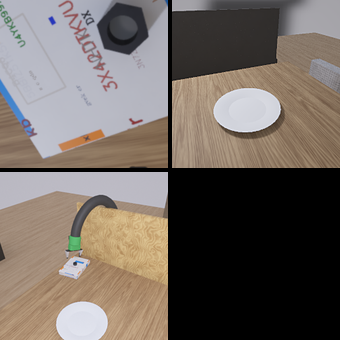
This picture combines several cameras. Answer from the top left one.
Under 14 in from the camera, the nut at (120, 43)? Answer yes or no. Yes
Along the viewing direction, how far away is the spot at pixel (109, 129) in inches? 7.6 in
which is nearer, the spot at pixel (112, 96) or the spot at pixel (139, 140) The spot at pixel (112, 96)
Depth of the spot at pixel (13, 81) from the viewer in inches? 7.6 in
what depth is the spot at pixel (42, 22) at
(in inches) 6.8 in
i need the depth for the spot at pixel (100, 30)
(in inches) 6.0 in
